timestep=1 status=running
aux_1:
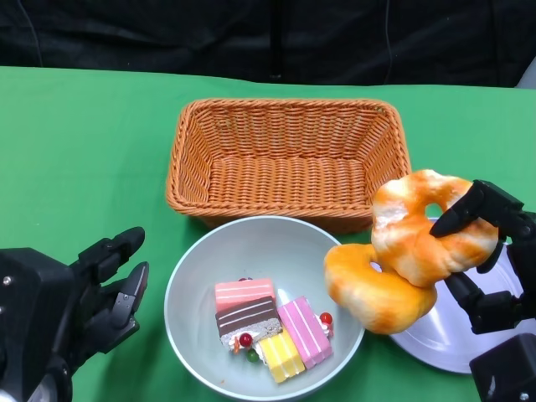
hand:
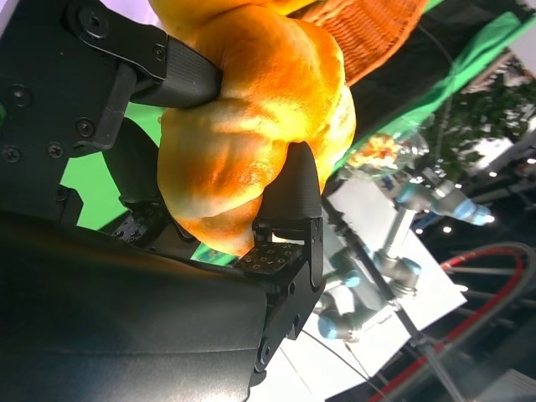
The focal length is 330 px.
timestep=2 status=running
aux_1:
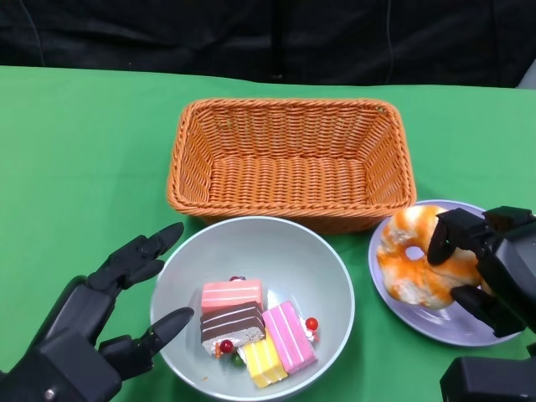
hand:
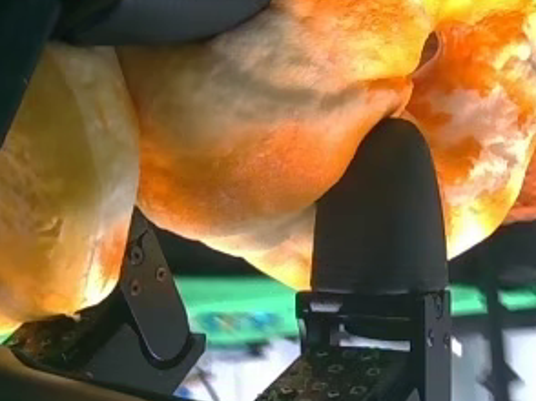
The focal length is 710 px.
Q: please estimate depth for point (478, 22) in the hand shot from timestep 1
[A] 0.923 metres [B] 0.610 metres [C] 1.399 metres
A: A
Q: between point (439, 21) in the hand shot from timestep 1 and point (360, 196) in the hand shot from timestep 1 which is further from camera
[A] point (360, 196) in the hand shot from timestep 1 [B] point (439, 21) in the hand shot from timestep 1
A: A
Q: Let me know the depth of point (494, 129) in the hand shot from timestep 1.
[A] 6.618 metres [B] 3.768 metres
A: B
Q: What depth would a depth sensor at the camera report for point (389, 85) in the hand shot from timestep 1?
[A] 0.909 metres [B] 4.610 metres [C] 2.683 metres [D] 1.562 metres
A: A
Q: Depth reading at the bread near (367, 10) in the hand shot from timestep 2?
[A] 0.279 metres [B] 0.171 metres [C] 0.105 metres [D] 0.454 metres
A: C
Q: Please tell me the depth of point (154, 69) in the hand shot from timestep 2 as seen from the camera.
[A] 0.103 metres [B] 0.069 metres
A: A
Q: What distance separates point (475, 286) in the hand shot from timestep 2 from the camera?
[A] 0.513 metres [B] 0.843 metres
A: B
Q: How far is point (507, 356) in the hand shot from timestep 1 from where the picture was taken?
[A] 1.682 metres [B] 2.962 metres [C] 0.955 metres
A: B
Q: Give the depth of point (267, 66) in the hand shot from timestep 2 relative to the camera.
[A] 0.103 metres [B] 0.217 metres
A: A
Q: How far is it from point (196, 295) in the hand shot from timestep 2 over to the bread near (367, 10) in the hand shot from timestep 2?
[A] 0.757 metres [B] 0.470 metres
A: A
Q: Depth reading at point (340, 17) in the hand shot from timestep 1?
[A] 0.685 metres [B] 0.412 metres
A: B
